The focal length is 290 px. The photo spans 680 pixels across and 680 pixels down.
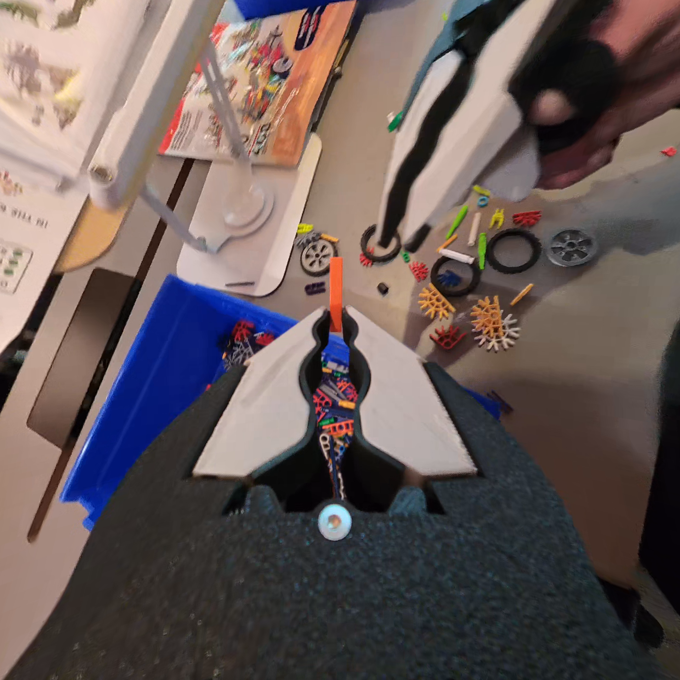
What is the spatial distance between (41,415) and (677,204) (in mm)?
773

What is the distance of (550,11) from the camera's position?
101mm

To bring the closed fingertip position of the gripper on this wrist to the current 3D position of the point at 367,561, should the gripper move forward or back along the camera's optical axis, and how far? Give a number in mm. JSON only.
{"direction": "back", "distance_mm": 105}

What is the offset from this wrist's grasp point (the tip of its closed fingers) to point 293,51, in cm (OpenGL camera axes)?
(-6.5, 38.4, -24.3)

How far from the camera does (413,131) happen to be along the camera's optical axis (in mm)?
149

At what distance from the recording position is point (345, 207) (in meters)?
0.337

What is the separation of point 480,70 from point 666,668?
17.70 inches

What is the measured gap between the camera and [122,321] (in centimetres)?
41.4

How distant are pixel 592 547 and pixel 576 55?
0.301 m

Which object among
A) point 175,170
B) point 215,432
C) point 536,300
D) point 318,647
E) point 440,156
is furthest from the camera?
point 175,170

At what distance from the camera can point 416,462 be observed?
65mm

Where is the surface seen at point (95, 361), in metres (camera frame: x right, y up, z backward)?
(-0.347, -0.030, -0.405)

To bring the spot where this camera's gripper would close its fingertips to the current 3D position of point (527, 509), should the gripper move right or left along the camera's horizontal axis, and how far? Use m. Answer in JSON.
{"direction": "right", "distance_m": 0.037}

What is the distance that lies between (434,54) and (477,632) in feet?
0.768

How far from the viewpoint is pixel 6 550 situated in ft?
1.251

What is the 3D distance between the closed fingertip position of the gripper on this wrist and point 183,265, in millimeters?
329

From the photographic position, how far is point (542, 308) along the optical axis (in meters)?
0.256

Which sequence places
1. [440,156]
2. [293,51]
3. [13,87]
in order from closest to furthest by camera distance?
[440,156]
[13,87]
[293,51]

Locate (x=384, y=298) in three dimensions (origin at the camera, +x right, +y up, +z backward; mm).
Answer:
(46, 44, -301)

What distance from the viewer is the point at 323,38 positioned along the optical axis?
0.370 metres

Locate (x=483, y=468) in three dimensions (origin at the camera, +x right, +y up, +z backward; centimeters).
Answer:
(3.2, -2.9, -6.4)

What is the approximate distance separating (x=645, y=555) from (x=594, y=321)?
0.586ft

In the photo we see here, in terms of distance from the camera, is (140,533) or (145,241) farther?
(145,241)

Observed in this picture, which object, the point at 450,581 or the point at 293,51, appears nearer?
the point at 450,581

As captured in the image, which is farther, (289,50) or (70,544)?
(289,50)

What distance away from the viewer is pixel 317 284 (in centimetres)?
32.1

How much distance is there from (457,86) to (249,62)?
44.8 cm
